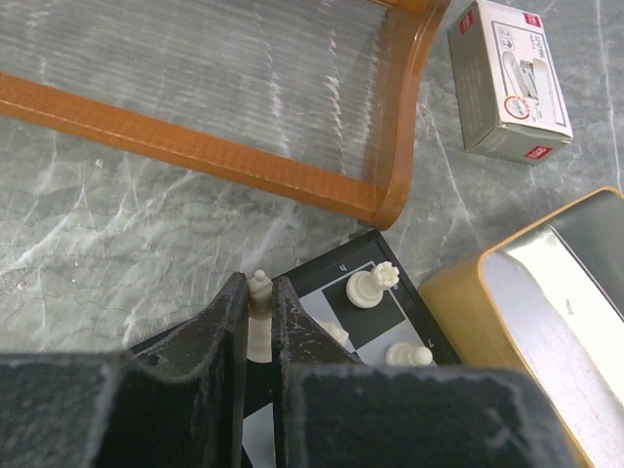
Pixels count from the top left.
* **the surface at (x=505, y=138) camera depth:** 27 cm.
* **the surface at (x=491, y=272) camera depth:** 25 cm.
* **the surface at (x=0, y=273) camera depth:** 18 cm.
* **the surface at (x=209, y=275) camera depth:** 20 cm.
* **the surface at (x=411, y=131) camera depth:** 22 cm.
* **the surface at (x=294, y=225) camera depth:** 23 cm.
